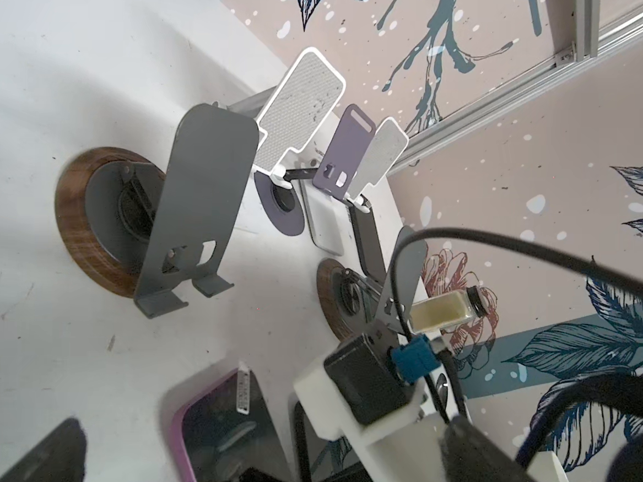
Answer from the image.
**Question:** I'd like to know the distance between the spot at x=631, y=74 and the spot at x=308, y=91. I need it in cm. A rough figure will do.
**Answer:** About 75 cm.

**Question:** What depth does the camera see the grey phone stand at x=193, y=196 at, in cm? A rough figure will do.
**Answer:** About 18 cm.

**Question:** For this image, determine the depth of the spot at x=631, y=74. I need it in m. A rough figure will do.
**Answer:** About 0.75 m.

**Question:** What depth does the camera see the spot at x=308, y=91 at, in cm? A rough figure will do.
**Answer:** About 29 cm.

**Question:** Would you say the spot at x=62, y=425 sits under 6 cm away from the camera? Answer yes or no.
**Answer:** No.

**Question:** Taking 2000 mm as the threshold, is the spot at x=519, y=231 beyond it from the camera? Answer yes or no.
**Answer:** No.

